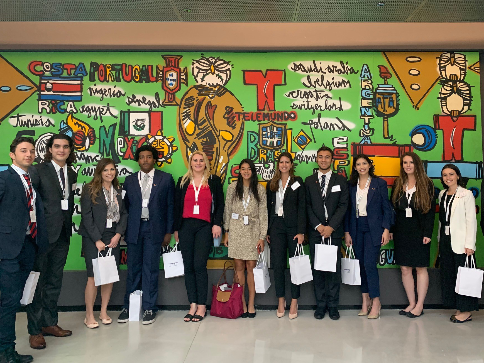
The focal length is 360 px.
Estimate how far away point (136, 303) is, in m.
4.133
